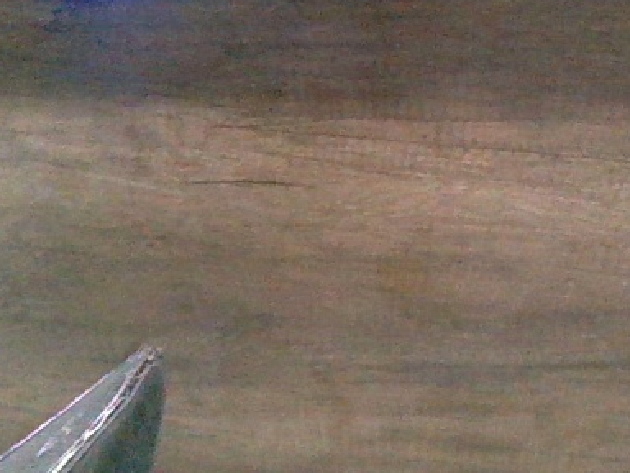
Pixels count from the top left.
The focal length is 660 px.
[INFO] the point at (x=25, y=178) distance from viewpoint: 399 mm
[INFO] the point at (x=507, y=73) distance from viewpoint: 331 mm
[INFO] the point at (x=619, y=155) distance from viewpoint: 345 mm
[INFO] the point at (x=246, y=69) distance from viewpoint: 350 mm
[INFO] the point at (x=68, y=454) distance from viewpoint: 78 mm
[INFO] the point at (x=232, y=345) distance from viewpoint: 448 mm
